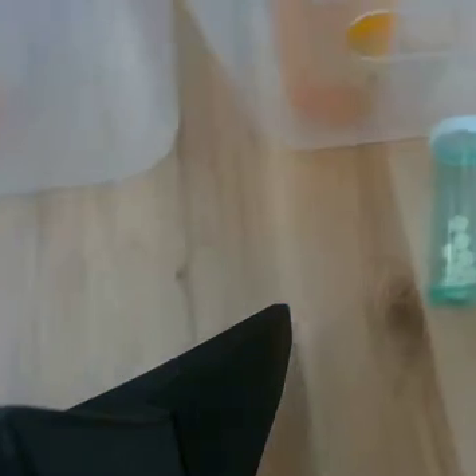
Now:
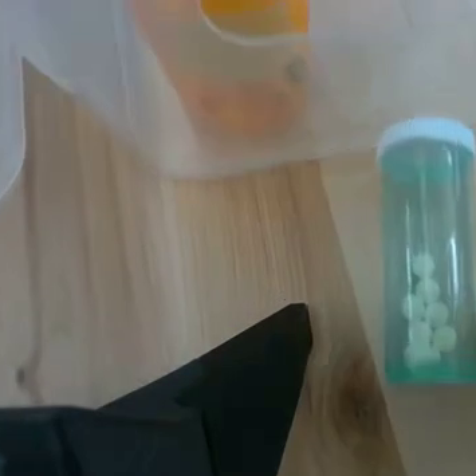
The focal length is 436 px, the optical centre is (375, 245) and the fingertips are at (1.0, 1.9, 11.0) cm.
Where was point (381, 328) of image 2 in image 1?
[426, 265]
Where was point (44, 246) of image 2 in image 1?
[192, 191]
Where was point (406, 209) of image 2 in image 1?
[450, 183]
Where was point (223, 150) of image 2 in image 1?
[316, 131]
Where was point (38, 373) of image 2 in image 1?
[190, 275]
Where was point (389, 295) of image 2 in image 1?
[433, 243]
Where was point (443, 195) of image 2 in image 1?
out of view
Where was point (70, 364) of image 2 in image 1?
[210, 270]
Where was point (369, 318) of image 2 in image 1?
[417, 258]
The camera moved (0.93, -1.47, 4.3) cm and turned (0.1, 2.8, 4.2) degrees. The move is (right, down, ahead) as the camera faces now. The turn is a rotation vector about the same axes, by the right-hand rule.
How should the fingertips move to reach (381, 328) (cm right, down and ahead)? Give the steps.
Same point in image 1: (426, 265)
Lens distortion: small
With the camera's turn undone = (426, 265) rotated by (-0.1, -2.8, -4.2) degrees = (406, 263)
Shift in y = 263 − 328 = -65 px
Pixels from centre = 263 − 245 = 18 px
Depth = (focal length × move down − pixels from centre × move ahead) / shift = (436 × (-1.47) − 18 × 4.3) / (-65) = (-640.92 − 77.4) / (-65) = -718.32 / (-65) = 11.1 cm
Right of the camera = (x − centre x) × depth / focal length = (381 − 375) × 11.1 / 436 = 0.2 cm
Down from the camera = (y − centre y) × depth / focal length = (328 − 245) × 11.1 / 436 = 2.1 cm
Offset = (right, down, depth) − fingertips = (0.2, 2.1, 11.1) − (1.0, 1.9, 11.0) = (-0.8, 0.2, 0.1) cm
Between the fingers? yes
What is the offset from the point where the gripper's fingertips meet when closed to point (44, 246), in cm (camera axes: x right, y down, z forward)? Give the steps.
Same point in image 1: (192, 191)
Lens distortion: small
With the camera's turn undone = (192, 191) rotated by (-0.1, -2.8, -4.2) degrees = (163, 205)
Shift in x = 163 − 44 = 119 px
Pixels from centre = 163 − 375 = -212 px
Depth = (focal length × move right − pixels from centre × move ahead) / shift = (436 × 0.93 − (-212) × 4.3) / 119 = (405.48 − (-911.6)) / 119 = 1317.08 / 119 = 11.1 cm
Right of the camera = (x − centre x) × depth / focal length = (44 − 375) × 11.1 / 436 = -8.4 cm
Down from the camera = (y − centre y) × depth / focal length = (246 − 245) × 11.1 / 436 = 0.0 cm
Offset = (right, down, depth) − fingertips = (-8.4, 0.0, 11.1) − (1.0, 1.9, 11.0) = (-9.4, -1.9, 0.1) cm
Between the fingers? no
